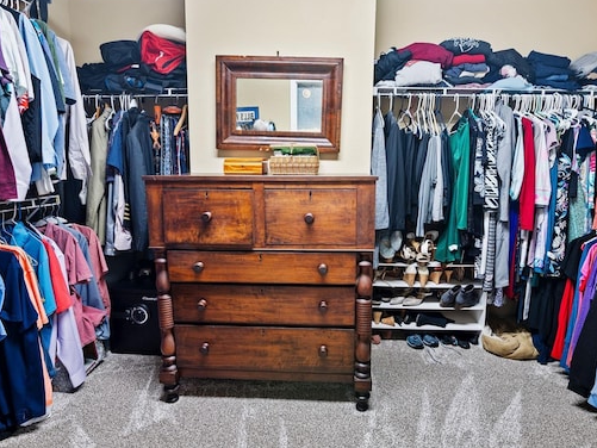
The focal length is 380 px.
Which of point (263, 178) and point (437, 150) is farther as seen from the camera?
point (437, 150)

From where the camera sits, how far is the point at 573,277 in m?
1.94

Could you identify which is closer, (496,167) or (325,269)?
(325,269)

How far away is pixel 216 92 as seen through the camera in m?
2.05

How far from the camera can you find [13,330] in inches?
65.0

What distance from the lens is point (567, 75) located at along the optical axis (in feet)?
7.59

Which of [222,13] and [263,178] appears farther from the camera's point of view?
[222,13]

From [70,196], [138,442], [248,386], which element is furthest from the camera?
[70,196]

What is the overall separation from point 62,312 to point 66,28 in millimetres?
2006

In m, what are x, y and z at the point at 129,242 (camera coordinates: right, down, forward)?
(-1.01, 0.11, 2.33)

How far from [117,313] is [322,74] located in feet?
6.00

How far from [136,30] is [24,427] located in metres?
2.41

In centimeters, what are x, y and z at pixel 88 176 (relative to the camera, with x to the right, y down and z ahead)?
(-118, -27, 220)

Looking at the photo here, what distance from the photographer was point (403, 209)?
225 centimetres

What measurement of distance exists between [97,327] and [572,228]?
2.77 meters

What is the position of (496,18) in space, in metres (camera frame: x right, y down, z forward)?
(1.33, -1.38, 2.51)

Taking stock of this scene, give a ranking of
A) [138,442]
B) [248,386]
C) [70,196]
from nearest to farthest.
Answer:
[138,442]
[248,386]
[70,196]

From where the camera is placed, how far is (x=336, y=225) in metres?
1.66

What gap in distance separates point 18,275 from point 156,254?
538 millimetres

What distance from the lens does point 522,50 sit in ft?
8.29

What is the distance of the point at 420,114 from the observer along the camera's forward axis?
7.90 feet

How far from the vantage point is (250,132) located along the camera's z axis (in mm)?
2081

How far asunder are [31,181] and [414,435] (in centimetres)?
203
